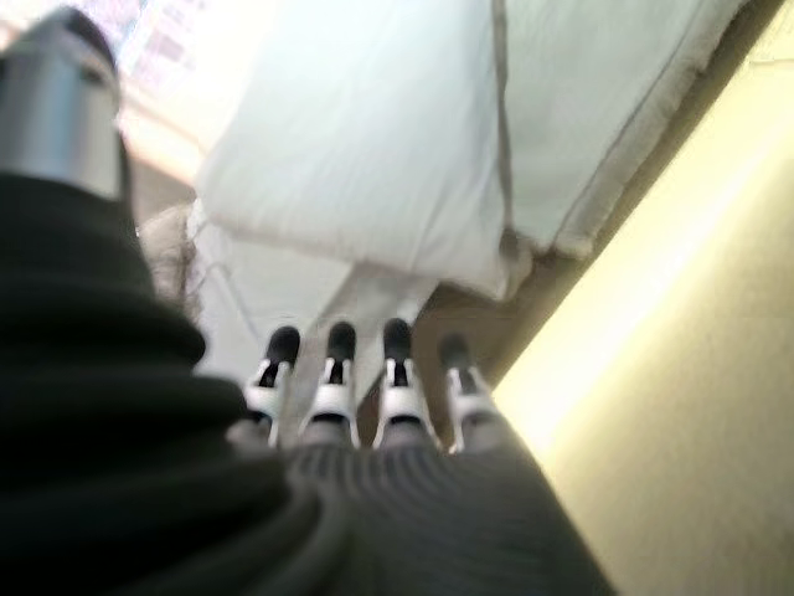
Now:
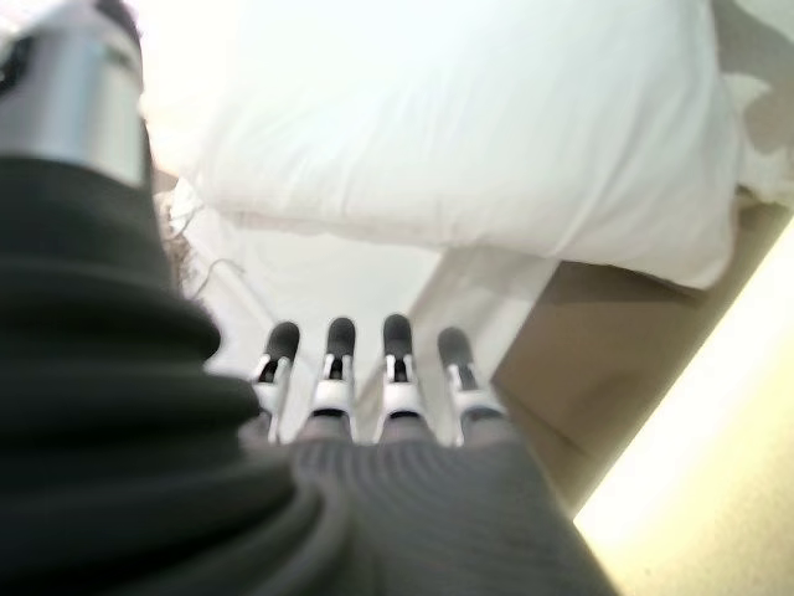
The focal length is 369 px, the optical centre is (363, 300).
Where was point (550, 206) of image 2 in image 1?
[400, 239]
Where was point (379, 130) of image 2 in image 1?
[317, 179]
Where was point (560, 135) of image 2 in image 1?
[407, 196]
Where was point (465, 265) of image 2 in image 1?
[367, 275]
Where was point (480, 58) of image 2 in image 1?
[374, 141]
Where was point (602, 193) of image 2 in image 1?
[427, 233]
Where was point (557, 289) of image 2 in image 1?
[435, 298]
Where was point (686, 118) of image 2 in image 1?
[471, 191]
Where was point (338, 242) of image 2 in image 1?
[293, 254]
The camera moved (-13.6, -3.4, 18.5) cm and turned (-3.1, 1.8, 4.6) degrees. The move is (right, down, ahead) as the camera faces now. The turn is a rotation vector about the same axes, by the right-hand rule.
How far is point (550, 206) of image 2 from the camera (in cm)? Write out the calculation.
Match in image 1: (400, 239)
Lens distortion: small
Corrected for the turn = (400, 239) rotated by (3.1, -1.8, -4.6) degrees = (383, 216)
Disparity in x = 383 - 550 = -167 px
Pixels from centre = 383 - 363 = 20 px
Depth = (focal length · move right - pixels from centre · move ahead) / disparity = (369 · (-13.6) - 20 · 18.5) / (-167) = (-5018.4 - 370) / (-167) = -5388.4 / (-167) = 32.3 cm
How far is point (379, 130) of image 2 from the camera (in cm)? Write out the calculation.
Match in image 1: (317, 179)
Lens distortion: small
Corrected for the turn = (317, 179) rotated by (3.1, -1.8, -4.6) degrees = (294, 161)
Disparity in x = 294 - 379 = -85 px
Pixels from centre = 294 - 363 = -69 px
Depth = (focal length · move right - pixels from centre · move ahead) / disparity = (369 · (-13.6) - (-69) · 18.5) / (-85) = (-5018.4 - (-1276.5)) / (-85) = -3741.9 / (-85) = 44.0 cm
